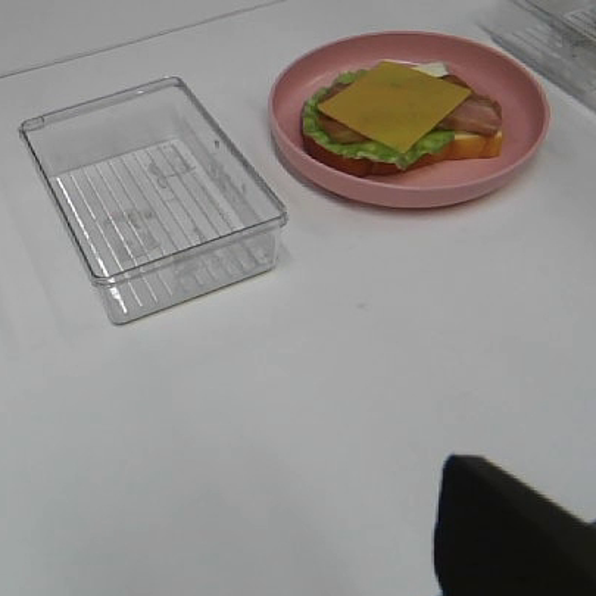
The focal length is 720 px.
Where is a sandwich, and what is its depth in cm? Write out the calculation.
Location: (387, 118)
Edges: (301, 132), (494, 100)
Apparent size = √((494 - 301)² + (132 - 100)²) = 196 px
Real size ≈ 15.1 cm
Distance = focal length · real size / apparent size = 720 · 15.1 / 196 = 55.5 cm
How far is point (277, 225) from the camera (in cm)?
46.4
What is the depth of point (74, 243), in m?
0.488
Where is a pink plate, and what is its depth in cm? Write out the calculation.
Location: (449, 183)
Edges: (271, 119), (548, 119)
Apparent size = 548 - 271 = 277 px
Real size ≈ 20.5 cm
Distance = focal length · real size / apparent size = 720 · 20.5 / 277 = 53.3 cm
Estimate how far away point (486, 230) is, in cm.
51.2
